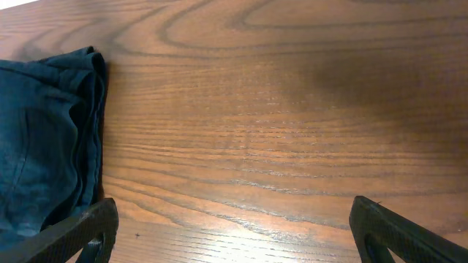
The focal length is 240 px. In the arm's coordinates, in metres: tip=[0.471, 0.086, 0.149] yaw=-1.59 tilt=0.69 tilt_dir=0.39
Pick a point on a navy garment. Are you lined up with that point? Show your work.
Navy garment: at (53, 87)
Going straight down, the gripper lands at: (281, 194)
Error right in the image ≈ -0.305 m
Error up in the image ≈ 0.137 m
Image right, in the arm's axes = (cos(yaw), sin(yaw)) = (cos(-1.59), sin(-1.59)) = (-0.019, -1.000)
Image up, in the arm's axes = (-sin(yaw), cos(yaw)) = (1.000, -0.019)
Move = error right × image right + error up × image up = -0.305 × (-0.019, -1.000) + 0.137 × (1.000, -0.019) = (0.143, 0.302) m
Target = tip + move = (0.471, 0.086) + (0.143, 0.302) = (0.614, 0.388) m
Length of the move = √(0.143² + 0.302²) = 0.334 m
Lined up (within 0.02 m)? 0.334 ≥ 0.02, so no
